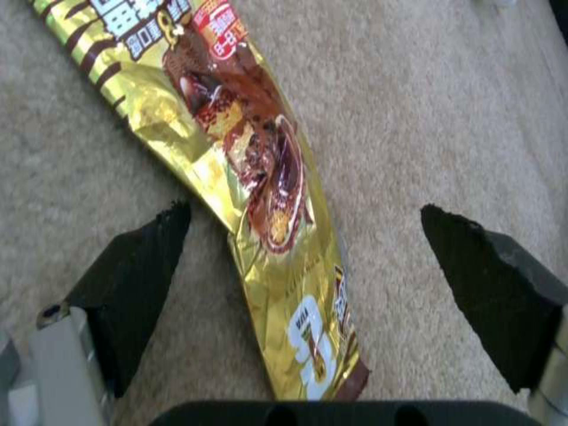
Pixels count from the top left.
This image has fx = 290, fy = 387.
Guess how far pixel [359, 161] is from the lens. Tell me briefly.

I'd say 184 millimetres.

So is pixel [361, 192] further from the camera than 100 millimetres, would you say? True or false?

True.

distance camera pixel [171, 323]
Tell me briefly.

It's roughly 104 millimetres from the lens.

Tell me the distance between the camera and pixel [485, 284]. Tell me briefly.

The depth is 92 millimetres.

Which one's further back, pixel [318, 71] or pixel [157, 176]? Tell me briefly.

I'd go with pixel [318, 71].

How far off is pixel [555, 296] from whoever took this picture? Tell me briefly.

Approximately 74 millimetres.

